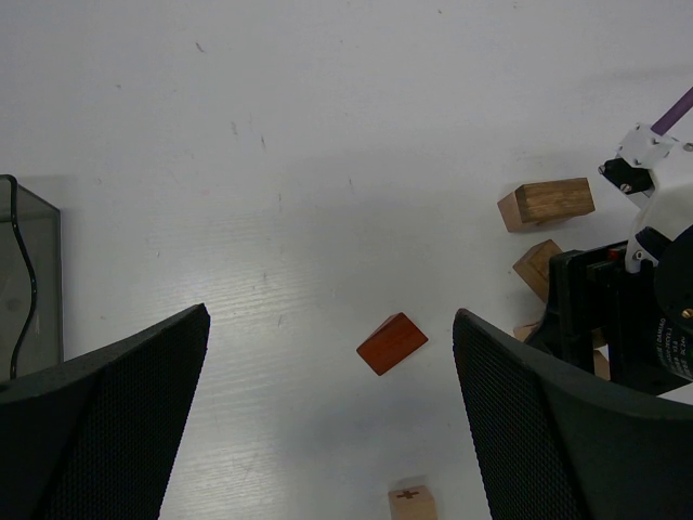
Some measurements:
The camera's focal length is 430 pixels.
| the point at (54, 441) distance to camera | 7.1 cm. |
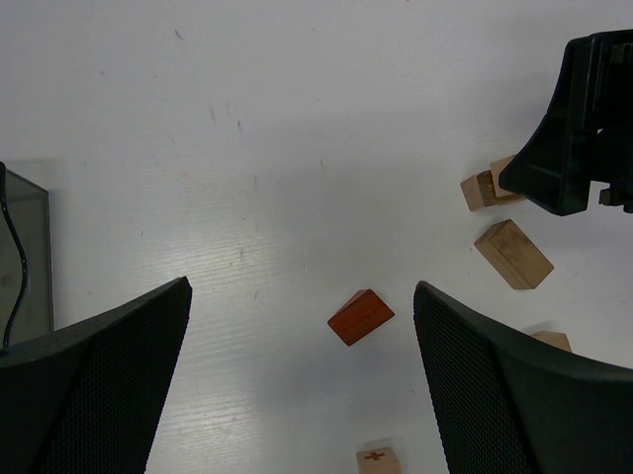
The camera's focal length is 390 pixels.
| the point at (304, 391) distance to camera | 33.5 cm. |
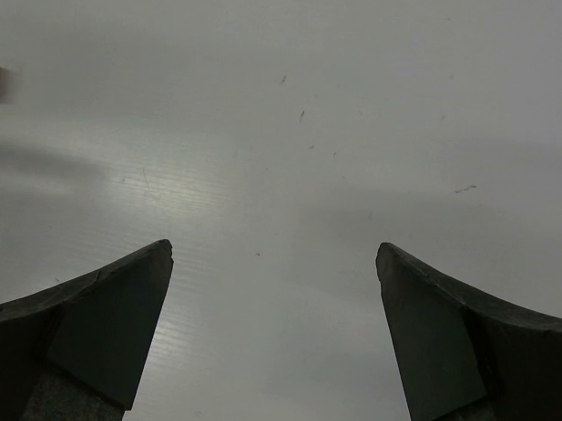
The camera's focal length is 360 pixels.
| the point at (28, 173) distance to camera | 29.8 cm. |
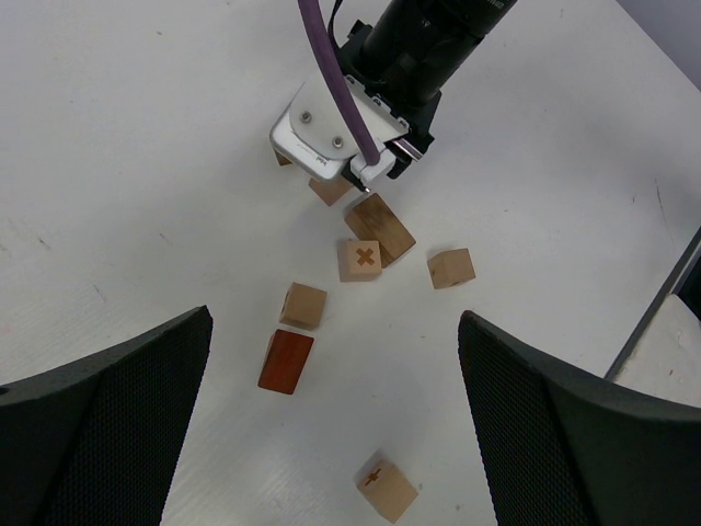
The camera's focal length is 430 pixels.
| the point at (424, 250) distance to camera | 42.4 cm. |
